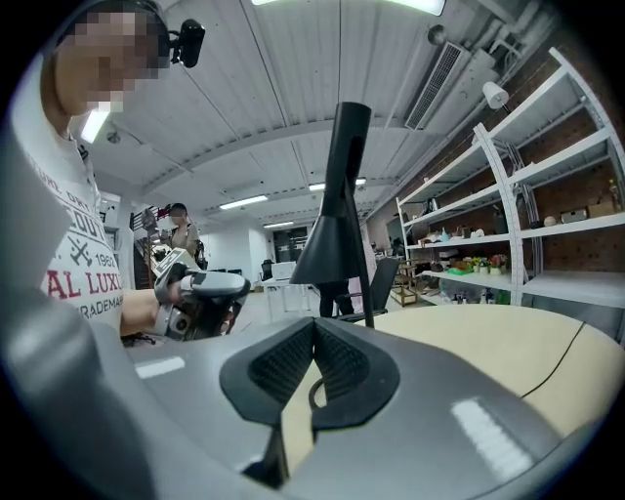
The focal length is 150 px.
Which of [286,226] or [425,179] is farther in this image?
[286,226]

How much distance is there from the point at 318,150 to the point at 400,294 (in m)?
3.060

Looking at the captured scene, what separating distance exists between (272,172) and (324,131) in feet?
5.015

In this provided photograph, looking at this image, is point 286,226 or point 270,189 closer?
point 270,189

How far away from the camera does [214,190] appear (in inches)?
117.57

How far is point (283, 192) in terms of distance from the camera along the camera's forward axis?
12.242 feet

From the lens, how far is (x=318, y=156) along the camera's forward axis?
250.5cm

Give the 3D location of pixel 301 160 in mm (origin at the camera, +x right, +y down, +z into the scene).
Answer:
(-265, -1648, 2570)

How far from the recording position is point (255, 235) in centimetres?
490.9

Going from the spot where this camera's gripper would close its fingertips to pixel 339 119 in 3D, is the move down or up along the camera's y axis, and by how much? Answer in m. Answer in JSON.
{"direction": "up", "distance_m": 0.203}

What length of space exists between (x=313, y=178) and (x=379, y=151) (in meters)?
1.562

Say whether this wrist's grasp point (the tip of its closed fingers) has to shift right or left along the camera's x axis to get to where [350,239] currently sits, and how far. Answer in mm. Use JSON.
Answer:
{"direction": "right", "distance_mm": 55}

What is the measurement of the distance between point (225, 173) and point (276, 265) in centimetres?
211.8

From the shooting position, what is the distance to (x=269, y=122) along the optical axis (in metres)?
1.577

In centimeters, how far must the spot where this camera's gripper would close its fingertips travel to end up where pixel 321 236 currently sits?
11.9

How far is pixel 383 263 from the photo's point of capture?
1.195 m

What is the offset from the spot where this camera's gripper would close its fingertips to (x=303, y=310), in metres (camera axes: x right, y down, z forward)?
(-0.229, 1.200, 2.668)

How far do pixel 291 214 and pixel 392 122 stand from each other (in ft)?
12.384

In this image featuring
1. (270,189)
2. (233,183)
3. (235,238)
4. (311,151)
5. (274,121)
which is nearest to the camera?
(274,121)

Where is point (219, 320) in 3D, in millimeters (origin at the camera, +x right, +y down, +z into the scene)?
(-129, 100, 165)

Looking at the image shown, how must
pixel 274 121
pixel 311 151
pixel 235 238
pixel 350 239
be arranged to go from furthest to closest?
1. pixel 235 238
2. pixel 311 151
3. pixel 274 121
4. pixel 350 239

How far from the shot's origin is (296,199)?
4.188 m

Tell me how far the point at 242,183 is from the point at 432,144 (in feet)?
13.156

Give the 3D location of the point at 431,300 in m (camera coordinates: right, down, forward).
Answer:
(1.774, 0.818, 1.839)

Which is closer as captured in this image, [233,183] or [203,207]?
[233,183]

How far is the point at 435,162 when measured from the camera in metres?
1.952

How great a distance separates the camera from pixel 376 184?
3.566 meters
